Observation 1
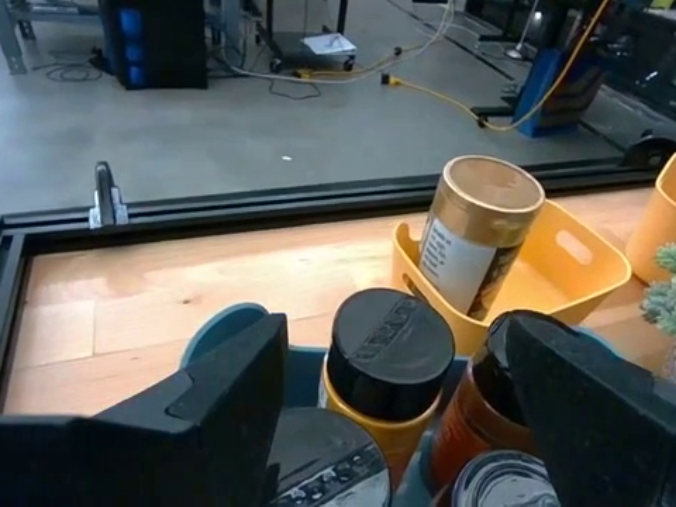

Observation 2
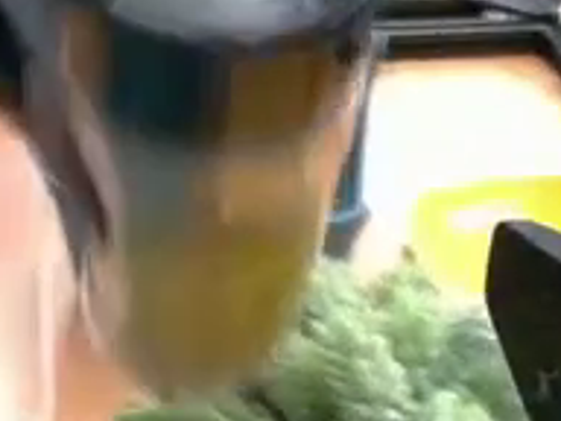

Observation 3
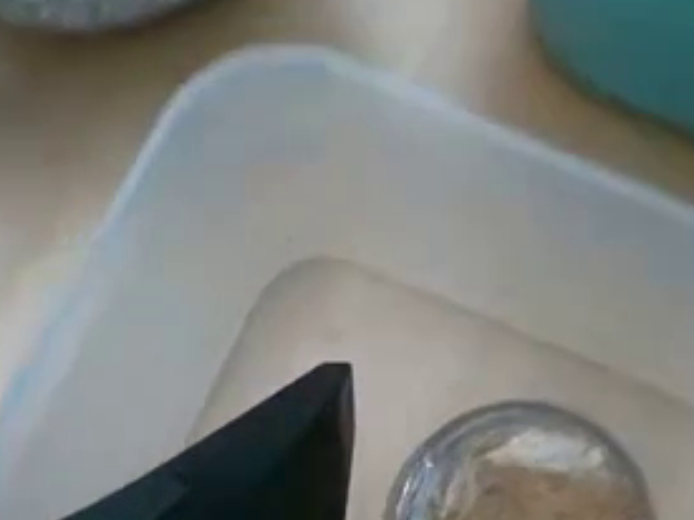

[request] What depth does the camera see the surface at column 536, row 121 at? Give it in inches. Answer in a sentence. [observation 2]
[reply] I'd estimate 24.0 inches.
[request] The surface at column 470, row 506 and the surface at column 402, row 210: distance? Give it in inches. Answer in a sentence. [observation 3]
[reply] I get 2.9 inches.
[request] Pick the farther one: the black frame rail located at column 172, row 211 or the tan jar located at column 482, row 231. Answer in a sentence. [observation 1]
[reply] The black frame rail is more distant.
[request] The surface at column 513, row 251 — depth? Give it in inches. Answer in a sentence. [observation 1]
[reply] The camera is 10.4 inches from the surface at column 513, row 251.
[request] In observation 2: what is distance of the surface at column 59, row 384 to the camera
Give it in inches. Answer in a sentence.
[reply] The surface at column 59, row 384 sits about 16.0 inches away.
